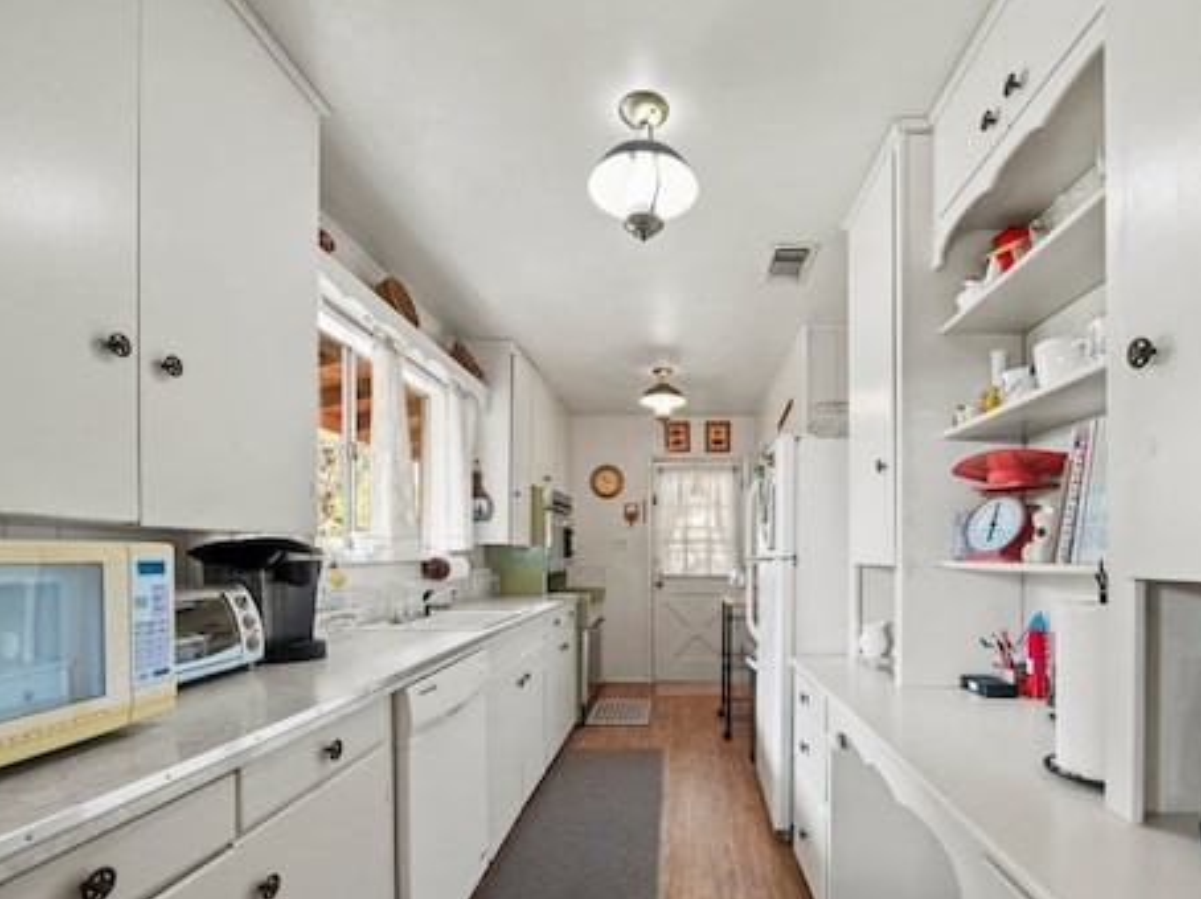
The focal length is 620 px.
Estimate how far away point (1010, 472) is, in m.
1.526
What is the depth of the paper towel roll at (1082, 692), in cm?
106.2
